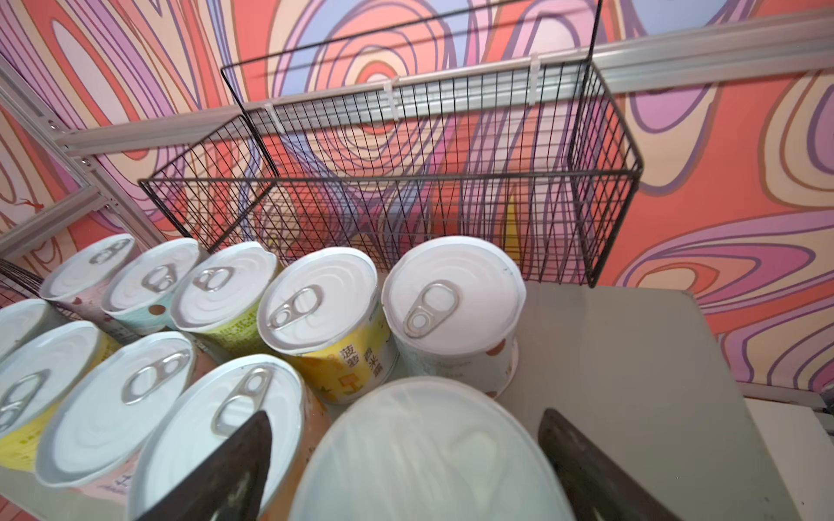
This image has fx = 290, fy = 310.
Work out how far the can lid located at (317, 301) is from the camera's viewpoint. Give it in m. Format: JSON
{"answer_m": 0.173}
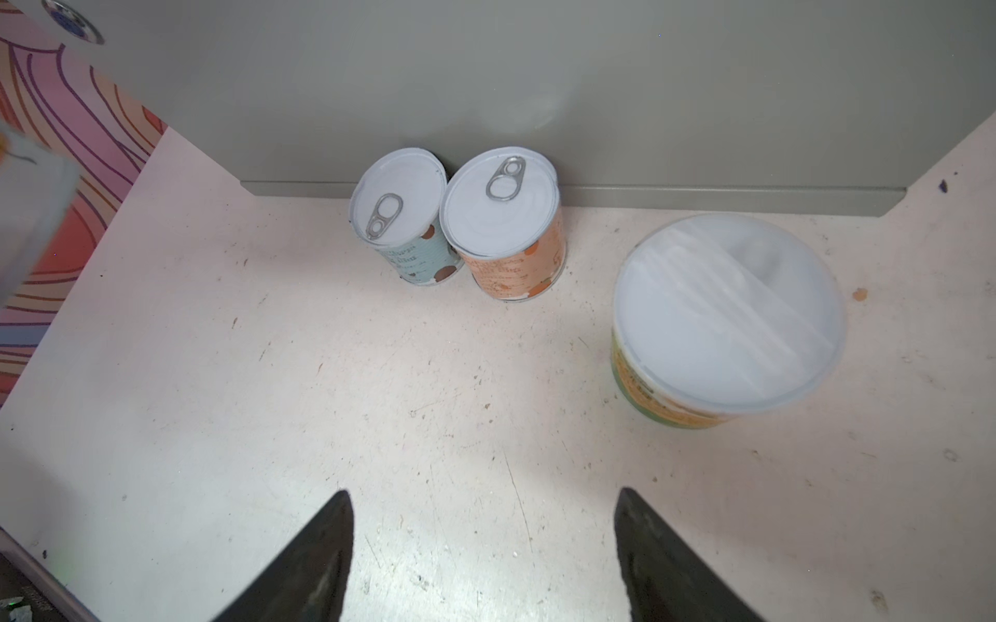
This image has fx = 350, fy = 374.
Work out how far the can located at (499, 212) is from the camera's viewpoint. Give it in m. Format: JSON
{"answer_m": 0.210}
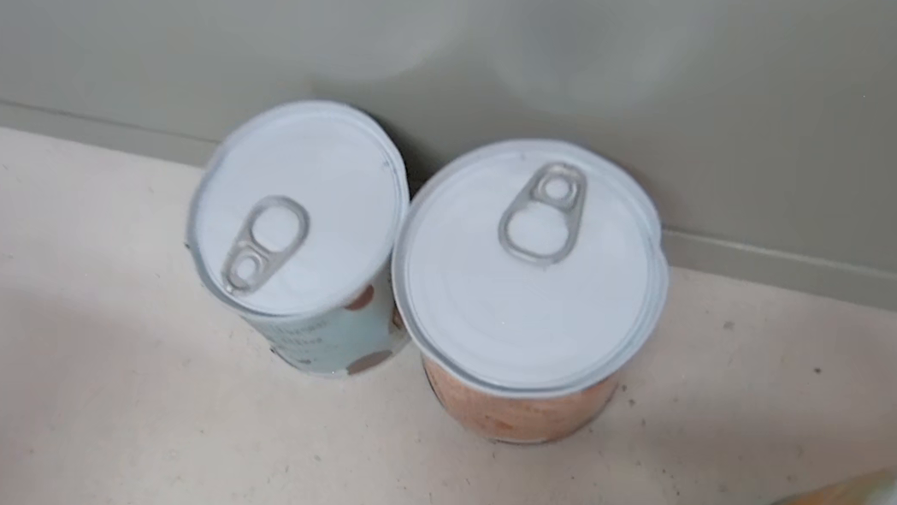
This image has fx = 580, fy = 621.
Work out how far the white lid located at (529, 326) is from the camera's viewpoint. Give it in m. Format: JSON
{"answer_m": 0.156}
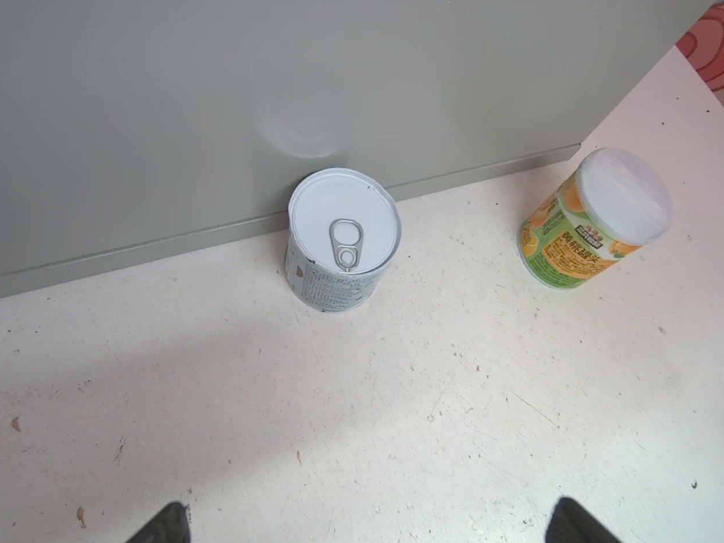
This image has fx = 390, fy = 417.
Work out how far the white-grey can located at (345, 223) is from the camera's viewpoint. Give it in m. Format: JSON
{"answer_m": 0.249}
